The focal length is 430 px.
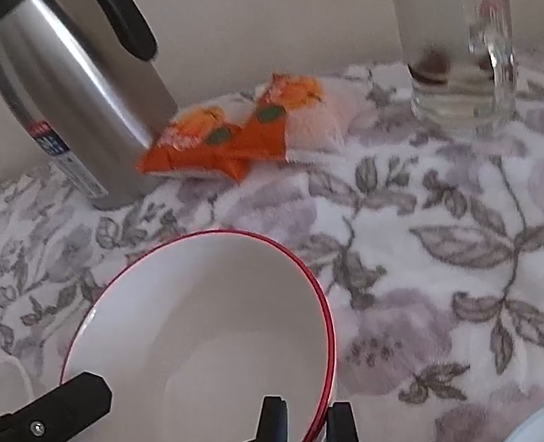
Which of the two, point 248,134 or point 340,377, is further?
point 248,134

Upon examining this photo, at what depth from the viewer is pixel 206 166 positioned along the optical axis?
338mm

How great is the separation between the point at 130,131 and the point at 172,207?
7.7 cm

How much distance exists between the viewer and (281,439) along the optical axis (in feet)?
0.309

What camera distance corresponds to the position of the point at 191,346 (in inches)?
7.58

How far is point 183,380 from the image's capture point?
7.33 inches

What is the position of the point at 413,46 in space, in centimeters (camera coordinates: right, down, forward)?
(9.6, -12.7, 27.5)

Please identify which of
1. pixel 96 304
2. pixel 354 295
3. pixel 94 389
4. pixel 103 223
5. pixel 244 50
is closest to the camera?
pixel 94 389

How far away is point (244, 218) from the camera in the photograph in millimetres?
307

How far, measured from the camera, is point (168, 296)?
18.7 cm

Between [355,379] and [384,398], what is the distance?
0.019 m

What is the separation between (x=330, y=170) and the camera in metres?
0.306

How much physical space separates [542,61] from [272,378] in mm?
361

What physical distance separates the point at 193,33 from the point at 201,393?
0.372m

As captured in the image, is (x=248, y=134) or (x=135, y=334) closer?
(x=135, y=334)

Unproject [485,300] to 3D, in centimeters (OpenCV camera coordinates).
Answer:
(11.4, 3.9, 20.6)

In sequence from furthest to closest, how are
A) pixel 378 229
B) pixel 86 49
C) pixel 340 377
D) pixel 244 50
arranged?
1. pixel 244 50
2. pixel 86 49
3. pixel 378 229
4. pixel 340 377

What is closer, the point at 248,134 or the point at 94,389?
the point at 94,389

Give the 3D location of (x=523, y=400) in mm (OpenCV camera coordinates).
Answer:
(120, 82, 166)

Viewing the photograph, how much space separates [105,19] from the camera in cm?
30.9

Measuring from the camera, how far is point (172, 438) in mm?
164

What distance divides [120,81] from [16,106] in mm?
98

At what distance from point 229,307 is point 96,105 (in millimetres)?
231
